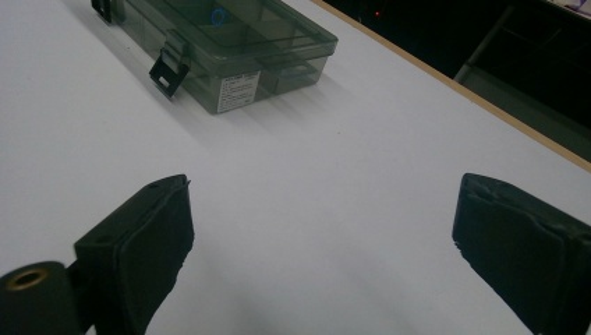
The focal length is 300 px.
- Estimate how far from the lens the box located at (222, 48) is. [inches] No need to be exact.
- About 8 in
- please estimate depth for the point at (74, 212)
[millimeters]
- About 144 mm
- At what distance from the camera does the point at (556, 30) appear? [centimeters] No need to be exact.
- About 128 cm
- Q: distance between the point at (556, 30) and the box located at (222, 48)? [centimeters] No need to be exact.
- About 167 cm
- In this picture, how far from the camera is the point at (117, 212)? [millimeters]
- About 70 mm
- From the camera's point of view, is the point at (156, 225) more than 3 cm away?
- Yes
